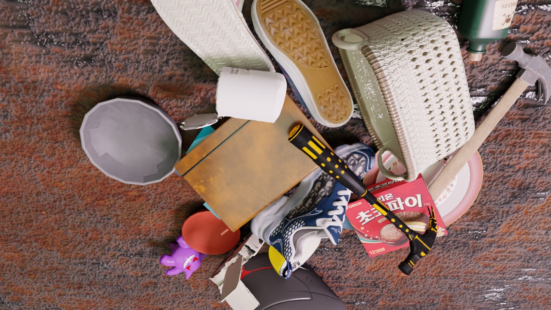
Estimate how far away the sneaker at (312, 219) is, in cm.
70.8
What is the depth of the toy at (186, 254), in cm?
86.7
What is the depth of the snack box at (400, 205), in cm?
74.8
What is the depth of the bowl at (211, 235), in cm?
83.6
